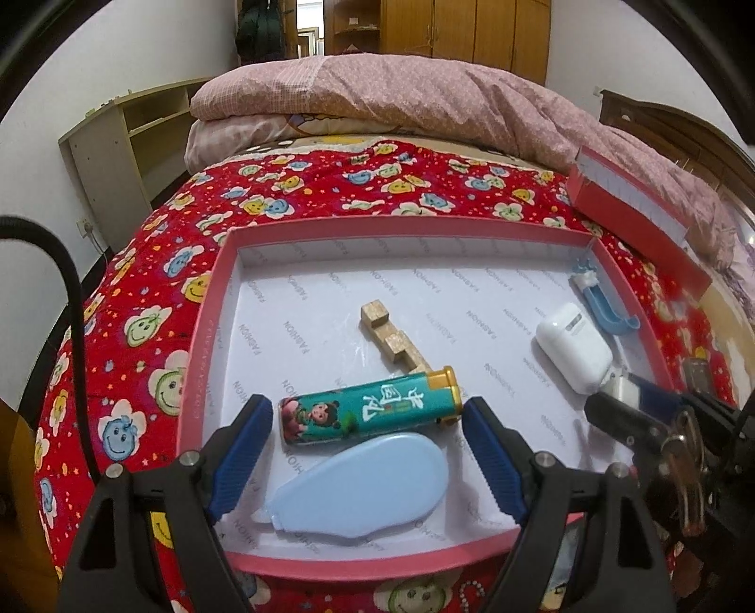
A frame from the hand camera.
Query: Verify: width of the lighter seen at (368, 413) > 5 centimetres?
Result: no
